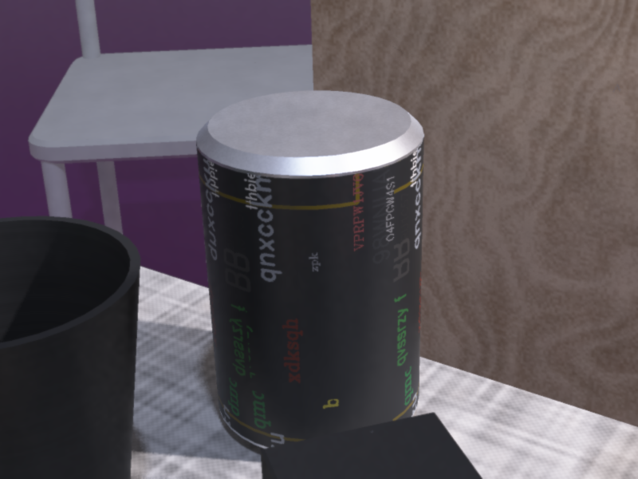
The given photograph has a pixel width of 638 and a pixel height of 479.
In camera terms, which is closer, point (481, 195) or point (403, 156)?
point (403, 156)

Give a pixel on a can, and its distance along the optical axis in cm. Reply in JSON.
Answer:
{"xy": [313, 262], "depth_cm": 30.6}

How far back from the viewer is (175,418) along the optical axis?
0.366 m

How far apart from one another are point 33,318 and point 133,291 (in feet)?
0.215

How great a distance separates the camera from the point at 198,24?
3.717 meters

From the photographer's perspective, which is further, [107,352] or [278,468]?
[107,352]

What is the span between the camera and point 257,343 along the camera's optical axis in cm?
32.4

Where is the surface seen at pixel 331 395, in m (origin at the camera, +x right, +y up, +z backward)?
(0.004, -0.051, -0.328)

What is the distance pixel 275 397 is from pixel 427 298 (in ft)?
0.926

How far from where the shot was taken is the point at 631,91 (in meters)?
0.482

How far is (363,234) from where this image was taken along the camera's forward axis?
306 mm

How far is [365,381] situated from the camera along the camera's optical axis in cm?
32.9

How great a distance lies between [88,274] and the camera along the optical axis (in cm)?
31.9

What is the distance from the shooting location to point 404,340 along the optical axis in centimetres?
33.6

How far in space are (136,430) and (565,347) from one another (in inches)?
11.17

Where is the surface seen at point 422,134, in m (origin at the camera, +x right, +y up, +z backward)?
(0.033, 0.034, -0.321)

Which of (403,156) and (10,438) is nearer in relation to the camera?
(10,438)

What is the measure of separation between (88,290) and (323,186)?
0.282 ft
